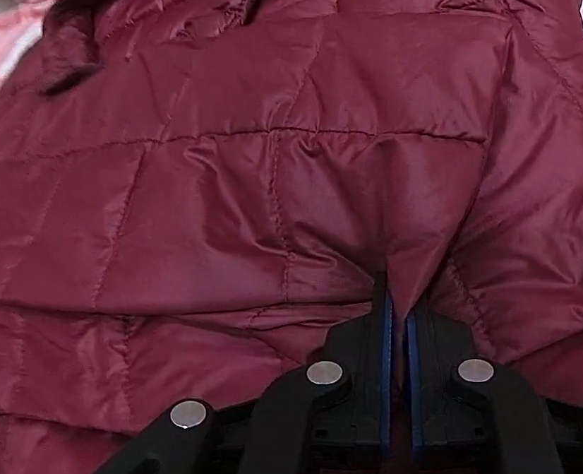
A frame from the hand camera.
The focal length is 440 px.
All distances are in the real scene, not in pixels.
Distance of pixel column 355, row 422 relative to pixel column 292, row 24?
14.0 cm
Which sits closer to the camera, pixel column 355, row 422 or pixel column 72, row 415, in this frame?
Pixel column 355, row 422
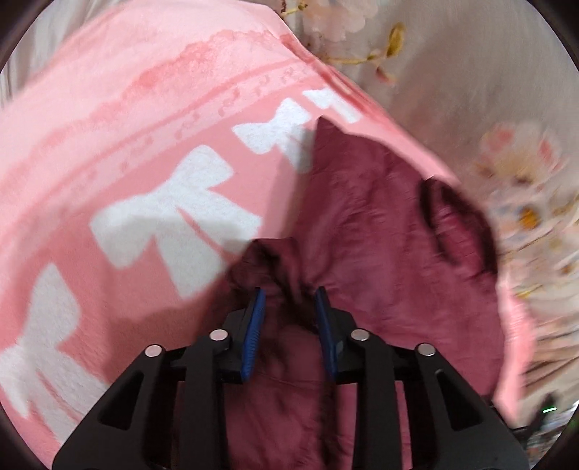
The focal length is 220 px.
Distance of pixel column 248, row 45 relative to pixel column 106, row 247?
28.3 cm
Which sits closer to the camera, pixel column 248, row 45 or pixel column 133, row 330, in this frame?
Pixel column 133, row 330
